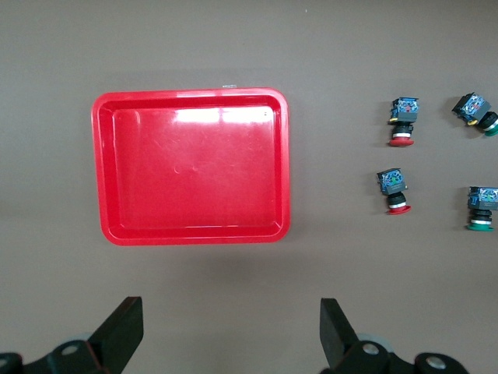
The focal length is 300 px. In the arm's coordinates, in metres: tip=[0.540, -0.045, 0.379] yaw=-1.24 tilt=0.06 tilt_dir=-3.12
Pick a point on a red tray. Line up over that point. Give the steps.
Red tray: pixel (191, 165)
Spot straight below the gripper: (249, 194)
Error right in the image ≈ -0.104 m
Error up in the image ≈ 0.054 m
Image right, in the arm's axes = (cos(yaw), sin(yaw)) = (cos(-1.24), sin(-1.24)) = (0.325, -0.946)
Image up, in the arm's axes = (-sin(yaw), cos(yaw)) = (0.946, 0.325)
Move = error right × image right + error up × image up = -0.104 × (0.325, -0.946) + 0.054 × (0.946, 0.325) = (0.017, 0.116) m
New position = tip + move = (0.540, -0.045) + (0.017, 0.116) = (0.557, 0.071) m
Distance to move = √(0.017² + 0.116²) = 0.117 m
Lined up already (within 0.02 m)? 0.117 ≥ 0.02, so no
